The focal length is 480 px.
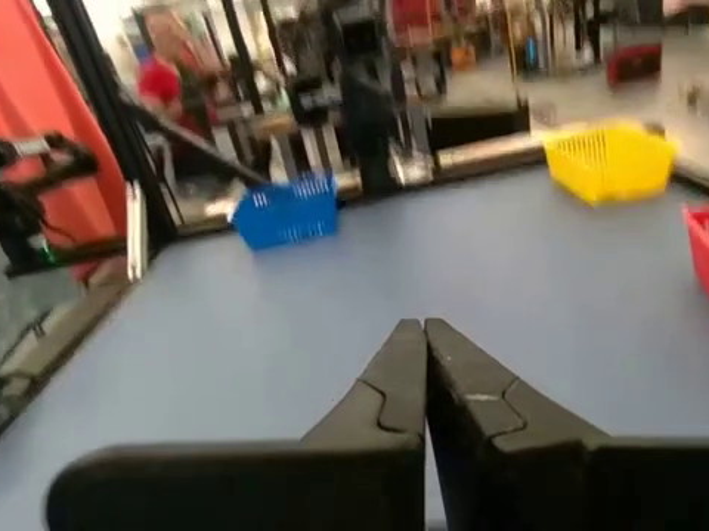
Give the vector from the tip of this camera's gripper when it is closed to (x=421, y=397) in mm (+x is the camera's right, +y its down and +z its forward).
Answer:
(-7, 0, -41)

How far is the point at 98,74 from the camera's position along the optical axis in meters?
0.716

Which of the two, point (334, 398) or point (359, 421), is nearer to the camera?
point (359, 421)

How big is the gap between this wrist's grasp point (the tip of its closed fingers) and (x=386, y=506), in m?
0.075

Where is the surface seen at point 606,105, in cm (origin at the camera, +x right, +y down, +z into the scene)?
(175.8, -111.8, 323.1)

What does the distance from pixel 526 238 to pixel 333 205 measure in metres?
0.271

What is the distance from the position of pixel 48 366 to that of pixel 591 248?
56.7 cm

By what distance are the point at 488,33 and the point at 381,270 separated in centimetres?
371.9

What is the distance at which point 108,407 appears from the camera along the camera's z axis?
41.8 centimetres

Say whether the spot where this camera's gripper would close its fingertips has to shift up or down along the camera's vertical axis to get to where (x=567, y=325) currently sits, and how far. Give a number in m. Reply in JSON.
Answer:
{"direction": "down", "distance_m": 0.028}

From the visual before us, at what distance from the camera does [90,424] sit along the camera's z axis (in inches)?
15.86

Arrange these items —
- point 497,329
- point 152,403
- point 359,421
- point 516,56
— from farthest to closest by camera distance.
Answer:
point 516,56 → point 152,403 → point 497,329 → point 359,421

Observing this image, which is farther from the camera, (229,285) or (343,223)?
(343,223)

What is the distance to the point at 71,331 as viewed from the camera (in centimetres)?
58.7

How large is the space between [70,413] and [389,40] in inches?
19.95

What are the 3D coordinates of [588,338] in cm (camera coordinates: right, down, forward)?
(17.0, 5.3, 33.9)

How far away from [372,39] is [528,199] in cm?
27.3

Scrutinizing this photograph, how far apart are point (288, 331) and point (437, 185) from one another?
15.28 inches

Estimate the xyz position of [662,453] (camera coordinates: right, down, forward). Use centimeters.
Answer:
(2.2, 1.4, 3.3)

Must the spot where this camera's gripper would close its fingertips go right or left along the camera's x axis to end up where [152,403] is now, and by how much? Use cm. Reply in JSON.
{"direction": "left", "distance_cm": 18.4}

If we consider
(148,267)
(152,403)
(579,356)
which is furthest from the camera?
(148,267)

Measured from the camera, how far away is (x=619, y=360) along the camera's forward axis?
0.311 metres

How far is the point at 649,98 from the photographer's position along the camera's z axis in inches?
130.19

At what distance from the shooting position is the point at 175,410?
391 mm

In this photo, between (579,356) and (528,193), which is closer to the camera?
(579,356)

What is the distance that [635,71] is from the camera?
11.664ft

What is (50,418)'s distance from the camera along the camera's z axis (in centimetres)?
42.8
